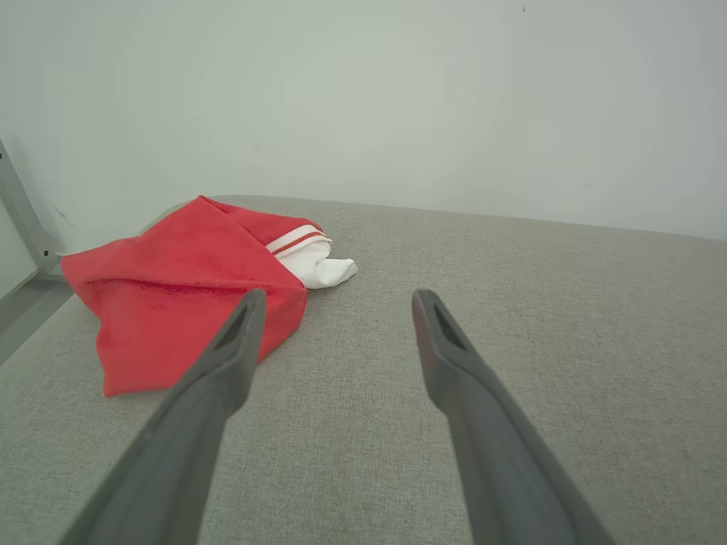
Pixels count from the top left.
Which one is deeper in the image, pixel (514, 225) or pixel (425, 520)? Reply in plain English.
The more distant is pixel (514, 225).
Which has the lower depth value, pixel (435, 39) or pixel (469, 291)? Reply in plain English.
Going with pixel (469, 291).
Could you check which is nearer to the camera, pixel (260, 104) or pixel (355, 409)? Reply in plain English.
Pixel (355, 409) is nearer the lens.
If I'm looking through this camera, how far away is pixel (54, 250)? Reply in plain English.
The depth is 0.734 meters.
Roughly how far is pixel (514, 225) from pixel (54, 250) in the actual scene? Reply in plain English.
The distance is about 0.893 meters.
